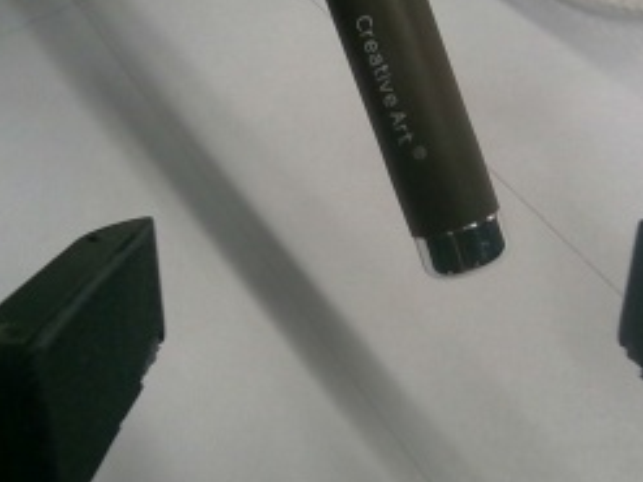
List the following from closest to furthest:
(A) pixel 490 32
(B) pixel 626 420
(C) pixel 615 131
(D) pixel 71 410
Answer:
(D) pixel 71 410, (B) pixel 626 420, (C) pixel 615 131, (A) pixel 490 32

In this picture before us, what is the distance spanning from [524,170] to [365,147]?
0.063 m

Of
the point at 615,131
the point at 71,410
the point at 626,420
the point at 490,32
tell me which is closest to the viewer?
the point at 71,410

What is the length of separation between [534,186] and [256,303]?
11.4cm

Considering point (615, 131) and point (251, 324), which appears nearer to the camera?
point (251, 324)

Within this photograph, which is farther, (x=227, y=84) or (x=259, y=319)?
(x=227, y=84)

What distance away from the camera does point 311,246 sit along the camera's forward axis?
0.208m

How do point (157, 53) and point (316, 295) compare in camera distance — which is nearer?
point (316, 295)

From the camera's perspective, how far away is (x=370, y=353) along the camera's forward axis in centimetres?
18.9

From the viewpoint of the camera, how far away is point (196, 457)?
17.7cm

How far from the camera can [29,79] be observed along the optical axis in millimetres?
253

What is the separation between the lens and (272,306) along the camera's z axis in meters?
0.199

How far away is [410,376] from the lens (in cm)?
18.5

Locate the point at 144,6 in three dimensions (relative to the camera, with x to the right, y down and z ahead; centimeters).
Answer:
(-8.5, -11.4, 27.2)

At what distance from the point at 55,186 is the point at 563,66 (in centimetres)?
21.9

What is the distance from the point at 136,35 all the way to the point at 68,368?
0.752ft

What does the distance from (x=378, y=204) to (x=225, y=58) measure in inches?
4.01

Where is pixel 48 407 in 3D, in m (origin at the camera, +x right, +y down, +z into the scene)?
(-0.031, 0.019, 0.067)

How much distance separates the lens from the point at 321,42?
256 mm

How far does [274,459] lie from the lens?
6.92 inches

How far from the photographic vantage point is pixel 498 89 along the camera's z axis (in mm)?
239

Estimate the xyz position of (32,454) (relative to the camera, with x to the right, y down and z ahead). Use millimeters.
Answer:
(-34, 25, 69)
